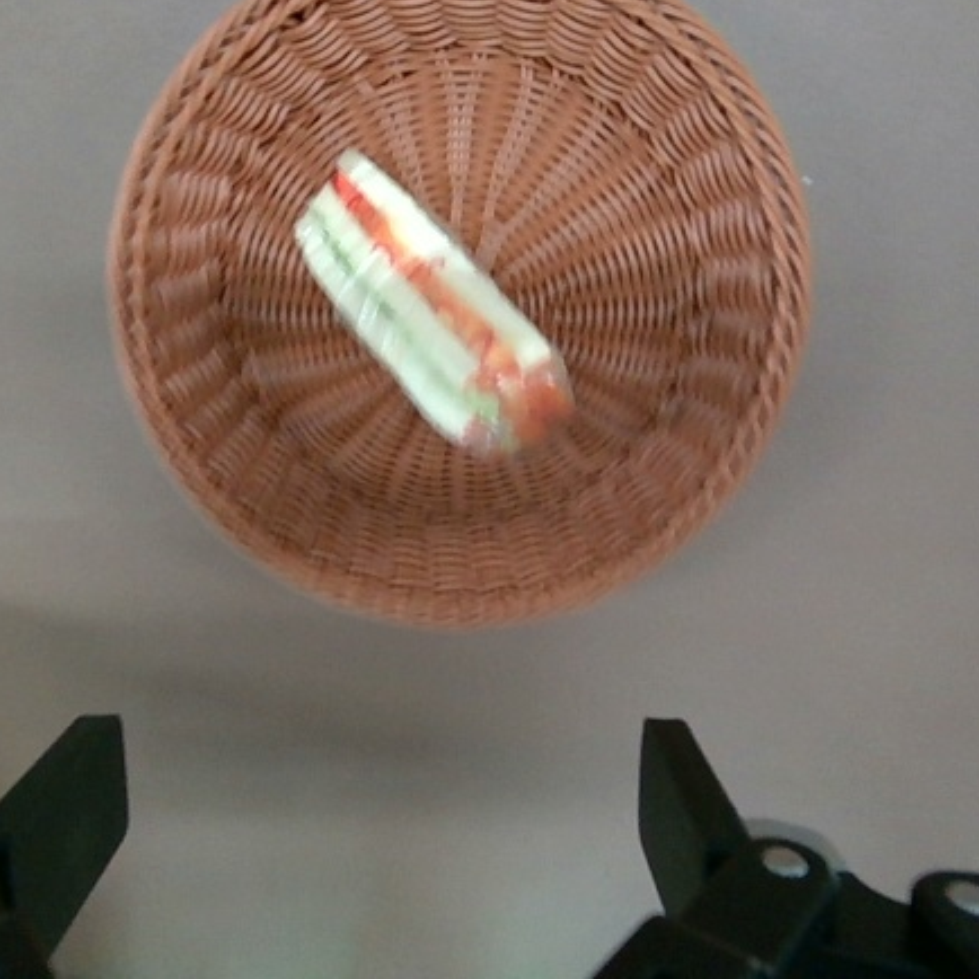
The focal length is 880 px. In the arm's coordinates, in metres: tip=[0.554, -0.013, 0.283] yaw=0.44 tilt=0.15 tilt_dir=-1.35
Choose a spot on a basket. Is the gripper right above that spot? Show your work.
Basket: at (675, 168)
Spot straight below the gripper: (445, 379)
Offset right in the image ≈ 0.103 m
Offset up in the image ≈ 0.100 m
Image right, in the arm's axes = (cos(yaw), sin(yaw)) = (cos(0.44), sin(0.44)) = (0.905, 0.426)
Image up, in the arm's axes = (-sin(yaw), cos(yaw)) = (-0.426, 0.905)
Move = offset right · image right + offset up · image up = 0.103 · (0.905, 0.426) + 0.100 · (-0.426, 0.905) = (0.051, 0.134) m
Goal = tip + move = (0.554, -0.013) + (0.051, 0.134) = (0.605, 0.121) m
Length of the move = √(0.051² + 0.134²) = 0.143 m
Lined up (within 0.02 m)? 0.143 ≥ 0.02, so no
